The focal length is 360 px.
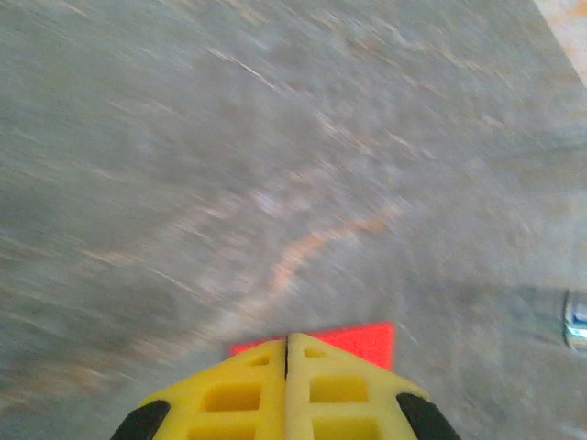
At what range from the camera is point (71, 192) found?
0.312 feet

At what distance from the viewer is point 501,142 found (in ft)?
0.942

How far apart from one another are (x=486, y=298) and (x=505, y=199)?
8.5 centimetres

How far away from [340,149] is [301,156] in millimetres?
25

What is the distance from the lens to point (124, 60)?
10.4 centimetres

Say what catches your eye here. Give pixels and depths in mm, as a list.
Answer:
- red paper (371, 339): 176 mm

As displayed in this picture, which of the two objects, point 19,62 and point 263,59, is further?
point 263,59

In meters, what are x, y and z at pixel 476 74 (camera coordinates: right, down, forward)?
(0.136, -0.106, 0.259)

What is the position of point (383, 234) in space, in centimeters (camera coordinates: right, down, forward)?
(4.8, 0.7, 18.4)

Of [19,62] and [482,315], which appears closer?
[19,62]

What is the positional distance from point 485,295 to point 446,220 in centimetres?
8.1

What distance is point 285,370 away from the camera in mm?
71

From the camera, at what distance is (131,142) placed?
0.105 m

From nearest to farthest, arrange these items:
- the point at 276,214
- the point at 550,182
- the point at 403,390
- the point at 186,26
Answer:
1. the point at 403,390
2. the point at 186,26
3. the point at 276,214
4. the point at 550,182

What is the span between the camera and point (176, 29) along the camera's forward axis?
0.114m

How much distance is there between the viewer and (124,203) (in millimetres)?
104

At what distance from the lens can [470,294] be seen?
0.808ft

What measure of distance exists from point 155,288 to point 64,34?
0.074 meters
